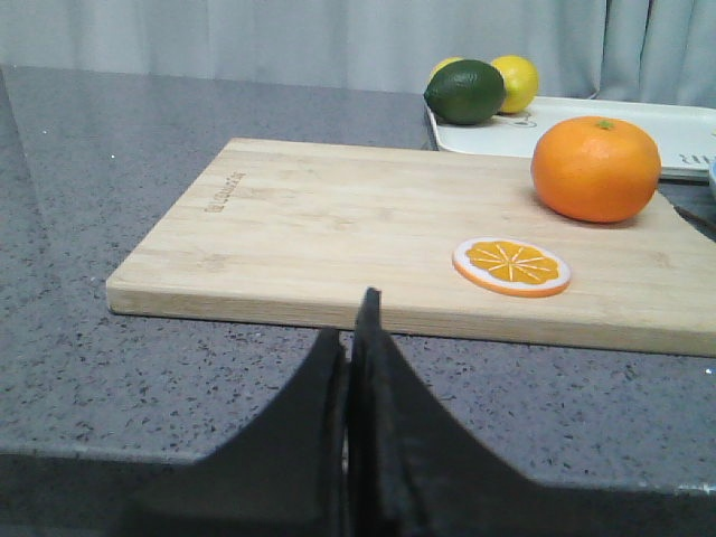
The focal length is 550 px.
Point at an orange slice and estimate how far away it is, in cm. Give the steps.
Location: (512, 267)
Edge pixels: (453, 255), (569, 278)
Span in the image = √((569 - 453)² + (278 - 255)²) = 118 px
Actual span ≈ 5.8 cm
Depth = focal length × actual span / span in the image = 550 × 5.8 / 118 = 27.0 cm
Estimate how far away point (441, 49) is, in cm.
73.7
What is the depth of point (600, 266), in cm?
29.4
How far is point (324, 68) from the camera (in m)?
0.756
